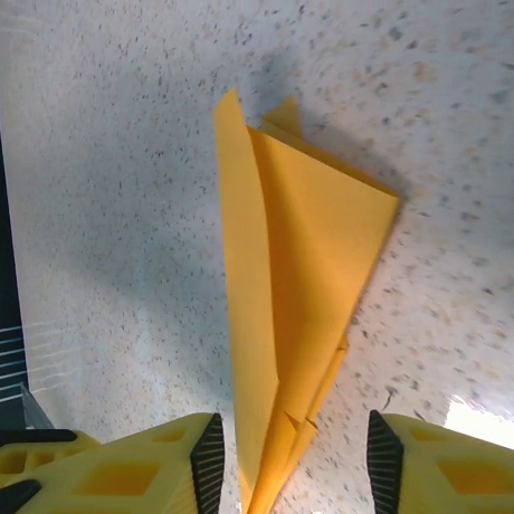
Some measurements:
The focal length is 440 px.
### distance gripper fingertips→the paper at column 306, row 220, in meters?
0.080 m.

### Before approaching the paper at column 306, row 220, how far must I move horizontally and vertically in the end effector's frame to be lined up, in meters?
Right by 0.004 m; up by 0.021 m.

